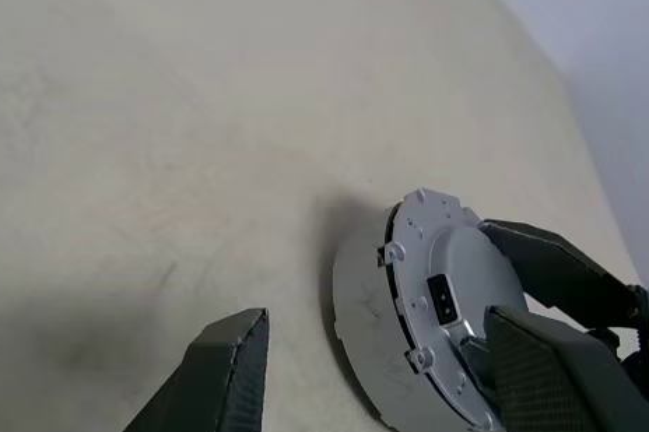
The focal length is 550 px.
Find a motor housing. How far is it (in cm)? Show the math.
Pixel: (358, 316)
Edge pixels: (384, 223), (489, 431)
Size in the image = √((489 − 384)² + (431 − 223)²) = 233 px
Physical size ≈ 7.4 cm
Distance from the camera = focal length × physical size / size in the image = 550 × 7.4 / 233 = 17.5 cm
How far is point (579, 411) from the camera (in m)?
0.068
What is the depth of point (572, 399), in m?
0.069
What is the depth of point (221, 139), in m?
0.189
